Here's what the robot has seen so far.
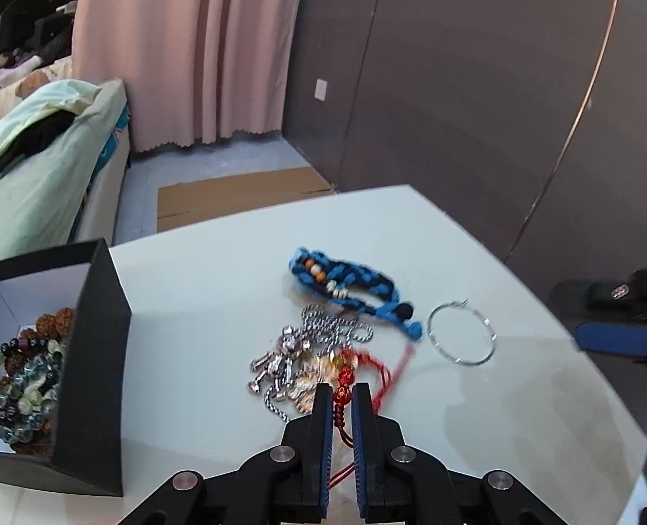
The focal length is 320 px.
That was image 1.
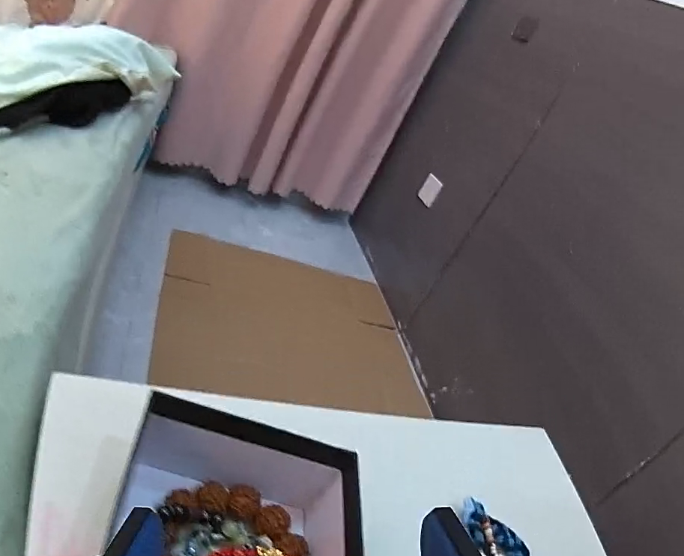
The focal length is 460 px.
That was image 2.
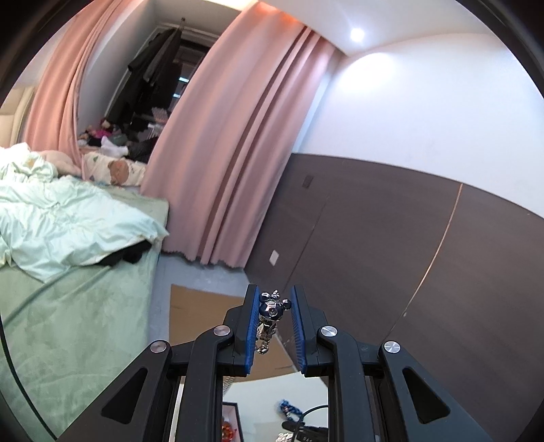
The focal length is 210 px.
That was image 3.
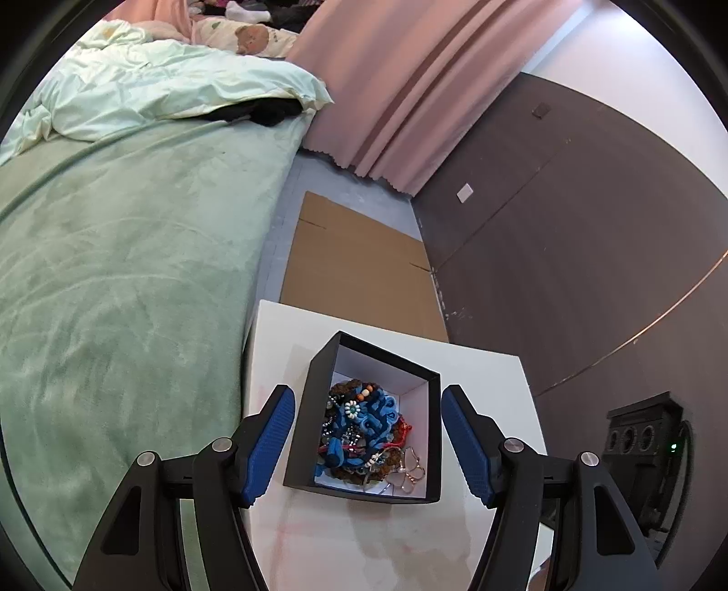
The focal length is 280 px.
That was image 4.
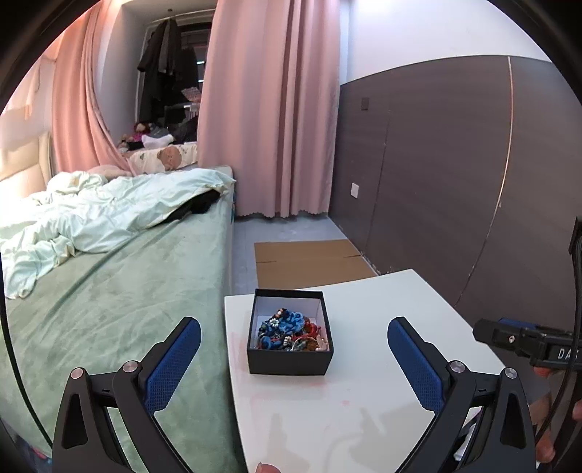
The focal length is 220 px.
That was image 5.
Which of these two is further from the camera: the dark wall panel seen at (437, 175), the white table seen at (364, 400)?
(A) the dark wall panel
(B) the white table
A
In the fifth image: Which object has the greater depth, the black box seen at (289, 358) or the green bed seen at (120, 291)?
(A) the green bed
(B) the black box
A
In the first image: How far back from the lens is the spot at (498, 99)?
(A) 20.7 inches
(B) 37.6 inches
A
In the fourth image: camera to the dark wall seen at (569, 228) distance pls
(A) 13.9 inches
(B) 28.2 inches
B
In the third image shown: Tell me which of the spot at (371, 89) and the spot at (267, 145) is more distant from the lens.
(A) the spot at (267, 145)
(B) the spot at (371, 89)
A
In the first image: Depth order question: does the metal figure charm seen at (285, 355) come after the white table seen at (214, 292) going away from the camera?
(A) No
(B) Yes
A
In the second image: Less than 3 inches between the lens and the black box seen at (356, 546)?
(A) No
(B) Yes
A
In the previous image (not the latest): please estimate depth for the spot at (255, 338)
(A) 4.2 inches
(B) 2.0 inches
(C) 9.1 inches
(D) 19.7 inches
C
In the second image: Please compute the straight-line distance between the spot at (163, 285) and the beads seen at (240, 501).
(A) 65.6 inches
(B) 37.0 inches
B
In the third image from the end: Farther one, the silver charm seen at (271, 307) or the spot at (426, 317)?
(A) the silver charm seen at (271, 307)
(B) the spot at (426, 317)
B
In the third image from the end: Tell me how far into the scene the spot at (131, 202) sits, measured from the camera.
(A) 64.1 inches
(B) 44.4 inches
B
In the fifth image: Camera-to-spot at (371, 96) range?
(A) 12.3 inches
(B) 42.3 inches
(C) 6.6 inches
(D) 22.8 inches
B
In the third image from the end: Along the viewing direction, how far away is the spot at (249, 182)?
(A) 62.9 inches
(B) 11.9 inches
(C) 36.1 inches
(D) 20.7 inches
A
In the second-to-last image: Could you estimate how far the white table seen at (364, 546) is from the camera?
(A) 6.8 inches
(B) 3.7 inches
A
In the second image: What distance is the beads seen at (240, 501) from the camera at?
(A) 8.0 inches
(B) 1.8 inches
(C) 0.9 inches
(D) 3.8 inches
A
